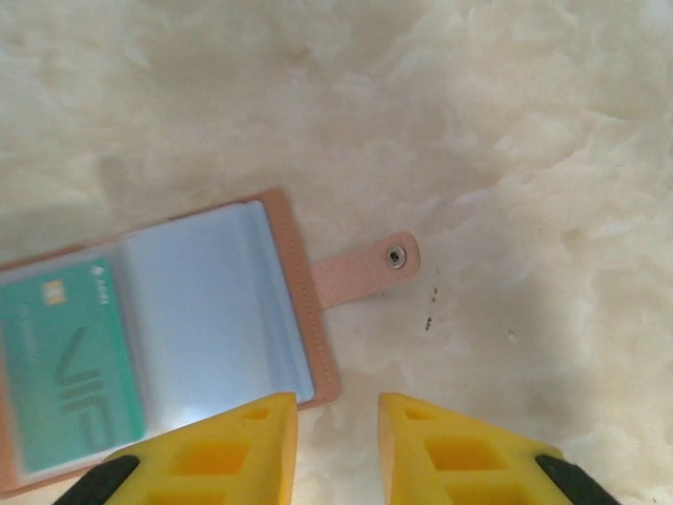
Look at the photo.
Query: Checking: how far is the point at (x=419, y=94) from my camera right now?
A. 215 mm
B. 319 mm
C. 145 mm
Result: A. 215 mm
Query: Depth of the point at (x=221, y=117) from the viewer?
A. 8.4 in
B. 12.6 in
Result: A. 8.4 in
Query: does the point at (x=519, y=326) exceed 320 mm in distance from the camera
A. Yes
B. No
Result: B. No
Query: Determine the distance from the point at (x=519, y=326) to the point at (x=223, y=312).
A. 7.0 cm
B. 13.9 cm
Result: B. 13.9 cm
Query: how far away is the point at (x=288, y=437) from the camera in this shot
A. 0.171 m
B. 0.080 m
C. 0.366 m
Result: B. 0.080 m
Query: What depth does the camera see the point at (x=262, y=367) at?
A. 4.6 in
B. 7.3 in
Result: B. 7.3 in
